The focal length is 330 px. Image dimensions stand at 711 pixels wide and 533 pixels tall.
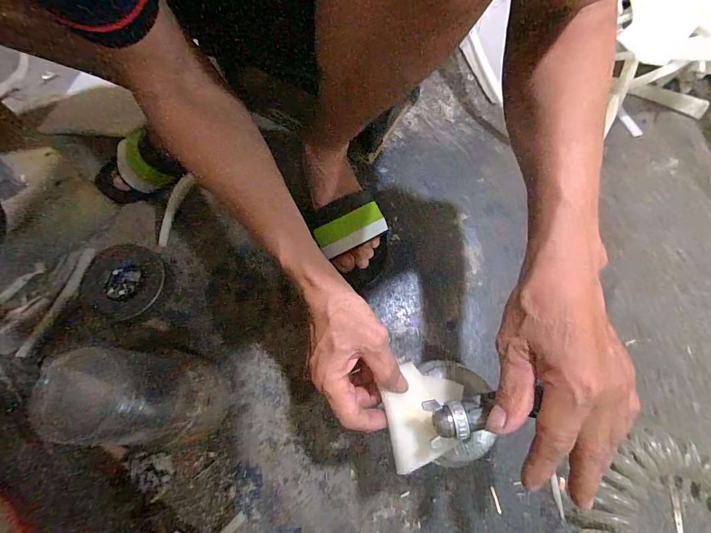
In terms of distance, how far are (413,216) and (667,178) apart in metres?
0.454

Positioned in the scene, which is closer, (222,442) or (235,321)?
(222,442)

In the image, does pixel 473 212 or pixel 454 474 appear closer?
pixel 454 474

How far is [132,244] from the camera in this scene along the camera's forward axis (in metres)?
0.512

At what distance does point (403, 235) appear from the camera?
0.529m

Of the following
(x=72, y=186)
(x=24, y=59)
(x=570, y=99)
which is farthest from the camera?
(x=24, y=59)

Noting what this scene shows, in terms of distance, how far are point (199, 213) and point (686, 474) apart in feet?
2.402

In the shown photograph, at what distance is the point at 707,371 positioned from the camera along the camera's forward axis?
44.2cm

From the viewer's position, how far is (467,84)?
2.089ft

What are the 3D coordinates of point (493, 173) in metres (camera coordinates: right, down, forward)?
(0.234, -0.158, 0.570)

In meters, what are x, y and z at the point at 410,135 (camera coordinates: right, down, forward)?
(0.100, -0.238, 0.606)

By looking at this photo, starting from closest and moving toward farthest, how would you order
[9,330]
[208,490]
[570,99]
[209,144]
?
[570,99] < [209,144] < [208,490] < [9,330]

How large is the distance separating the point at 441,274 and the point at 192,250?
0.381 metres

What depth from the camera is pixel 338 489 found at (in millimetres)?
394

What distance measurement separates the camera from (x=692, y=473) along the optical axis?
397mm

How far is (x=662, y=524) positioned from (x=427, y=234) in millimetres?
446

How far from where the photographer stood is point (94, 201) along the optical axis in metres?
0.529

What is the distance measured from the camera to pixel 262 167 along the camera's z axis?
0.311 m

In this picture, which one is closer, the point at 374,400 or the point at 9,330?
the point at 374,400

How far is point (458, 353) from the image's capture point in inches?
17.85

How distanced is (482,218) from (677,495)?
0.414 metres

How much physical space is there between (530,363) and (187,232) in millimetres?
493

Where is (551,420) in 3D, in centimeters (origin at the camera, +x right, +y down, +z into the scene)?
(11.8, 9.3, 20.1)
